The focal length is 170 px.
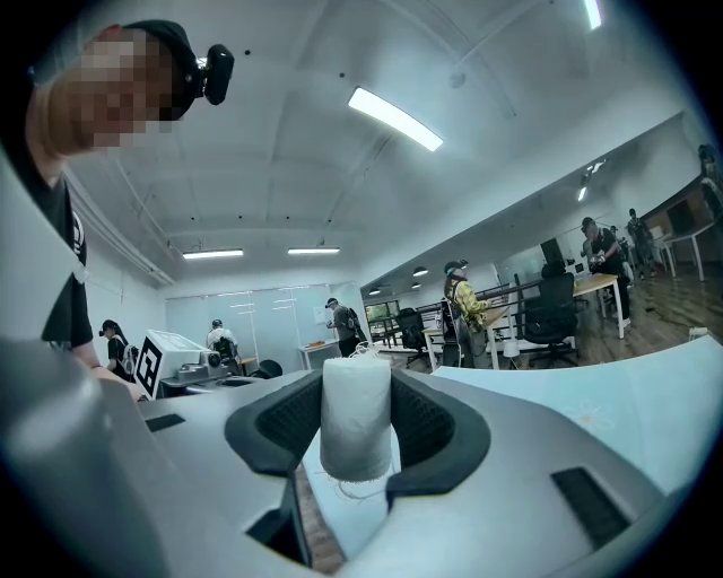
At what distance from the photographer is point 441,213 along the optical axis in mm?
2934

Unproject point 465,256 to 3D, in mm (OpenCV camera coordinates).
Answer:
(4397, -1187, 6238)

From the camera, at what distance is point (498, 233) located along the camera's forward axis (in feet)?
16.55

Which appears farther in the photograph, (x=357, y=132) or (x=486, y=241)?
(x=486, y=241)

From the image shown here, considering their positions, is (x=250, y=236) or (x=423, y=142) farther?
(x=250, y=236)

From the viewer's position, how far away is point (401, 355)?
13.455ft

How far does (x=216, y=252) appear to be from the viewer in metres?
2.74

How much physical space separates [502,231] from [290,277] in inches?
286.98

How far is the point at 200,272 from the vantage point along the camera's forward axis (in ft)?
11.29

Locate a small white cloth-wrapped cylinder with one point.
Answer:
(356, 411)

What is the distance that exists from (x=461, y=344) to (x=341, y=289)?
13.989ft

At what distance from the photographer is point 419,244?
3485 mm

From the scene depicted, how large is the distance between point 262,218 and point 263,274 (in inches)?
60.53

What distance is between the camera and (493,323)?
1.56 meters

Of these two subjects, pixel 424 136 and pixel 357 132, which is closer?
pixel 424 136

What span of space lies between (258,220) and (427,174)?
3787mm

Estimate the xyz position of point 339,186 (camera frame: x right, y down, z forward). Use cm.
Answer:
(-37.8, -200.7, 315.8)

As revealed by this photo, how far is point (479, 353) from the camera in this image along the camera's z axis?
1.41 metres
